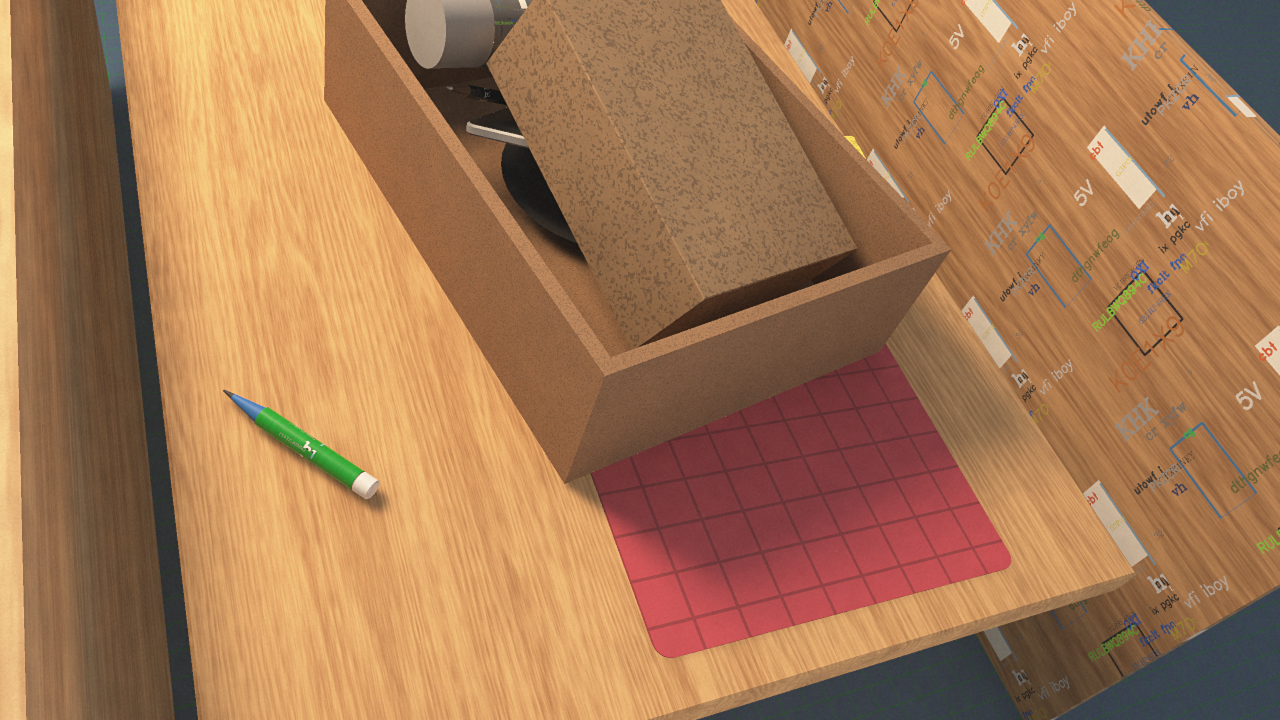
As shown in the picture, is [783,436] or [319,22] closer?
[783,436]

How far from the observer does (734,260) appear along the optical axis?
26.19 inches

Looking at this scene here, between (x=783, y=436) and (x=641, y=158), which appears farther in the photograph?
(x=783, y=436)

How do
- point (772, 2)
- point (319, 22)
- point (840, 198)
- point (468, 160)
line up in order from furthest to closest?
point (772, 2), point (319, 22), point (840, 198), point (468, 160)

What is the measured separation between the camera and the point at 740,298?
0.703 meters

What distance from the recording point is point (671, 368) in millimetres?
607

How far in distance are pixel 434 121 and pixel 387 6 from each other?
173 mm

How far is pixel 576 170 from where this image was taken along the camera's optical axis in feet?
2.250

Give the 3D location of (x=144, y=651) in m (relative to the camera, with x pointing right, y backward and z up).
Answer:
(-0.420, -0.845, -0.247)

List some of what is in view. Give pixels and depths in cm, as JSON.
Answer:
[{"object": "box", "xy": [667, 159], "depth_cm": 66.7}]

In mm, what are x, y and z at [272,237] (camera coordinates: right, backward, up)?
(-266, -721, 89)

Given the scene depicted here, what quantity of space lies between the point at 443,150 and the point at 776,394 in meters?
0.299

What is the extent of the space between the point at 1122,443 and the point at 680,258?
74.5cm

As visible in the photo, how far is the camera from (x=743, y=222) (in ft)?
2.253

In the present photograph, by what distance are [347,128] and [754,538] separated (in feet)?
1.488

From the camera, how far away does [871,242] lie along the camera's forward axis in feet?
2.506

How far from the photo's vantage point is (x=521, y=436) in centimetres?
67.1

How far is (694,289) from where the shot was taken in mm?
637
